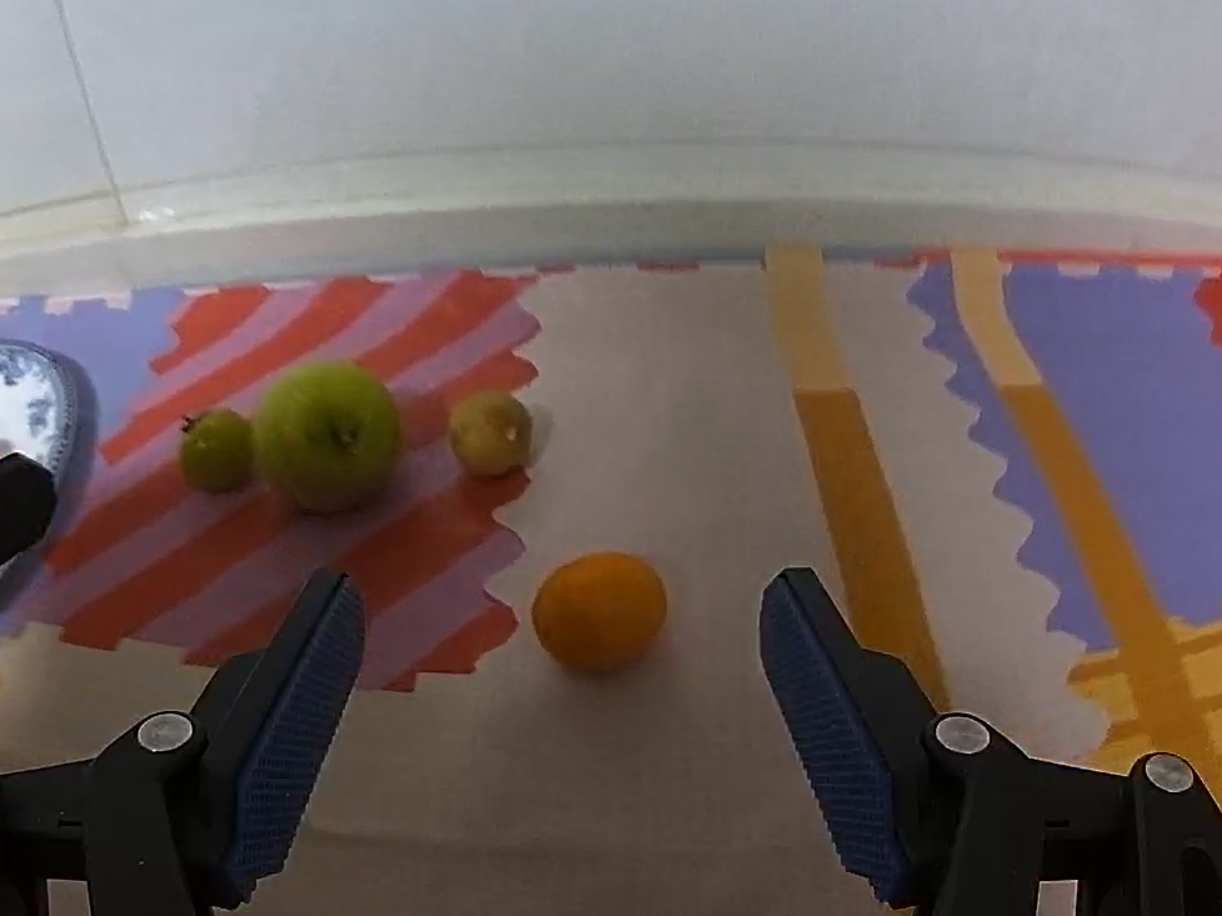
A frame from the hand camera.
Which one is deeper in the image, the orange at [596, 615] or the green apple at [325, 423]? the green apple
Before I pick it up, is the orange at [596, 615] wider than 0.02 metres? yes
